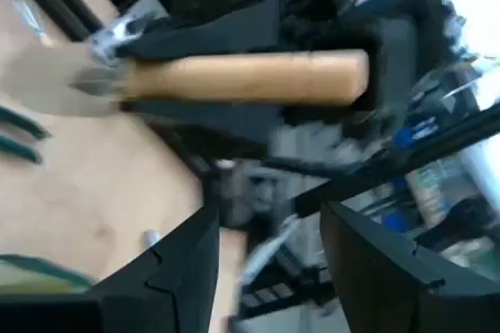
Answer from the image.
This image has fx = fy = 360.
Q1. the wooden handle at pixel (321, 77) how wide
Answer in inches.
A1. Around 0.7 in

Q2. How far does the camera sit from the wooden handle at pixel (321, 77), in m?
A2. Around 0.136 m

